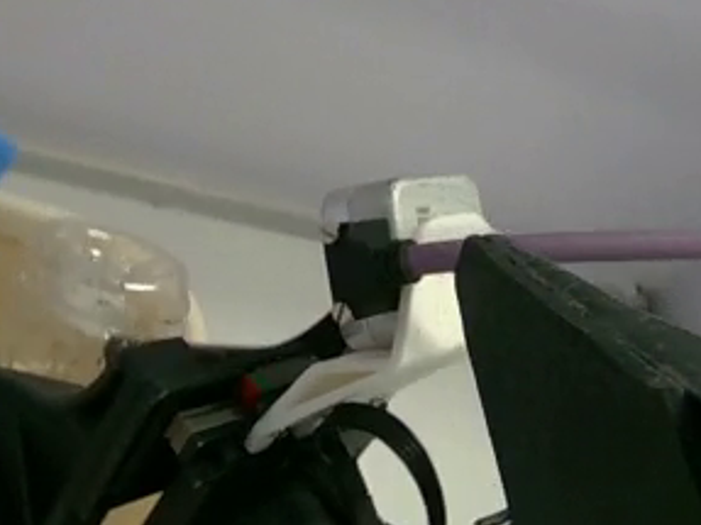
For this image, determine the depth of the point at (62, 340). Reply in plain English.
413 mm.
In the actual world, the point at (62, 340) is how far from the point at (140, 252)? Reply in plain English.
About 52 mm, straight-line.
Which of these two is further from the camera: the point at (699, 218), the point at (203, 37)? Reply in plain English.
That's the point at (699, 218).
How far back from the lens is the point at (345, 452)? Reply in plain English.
Depth: 276 mm.
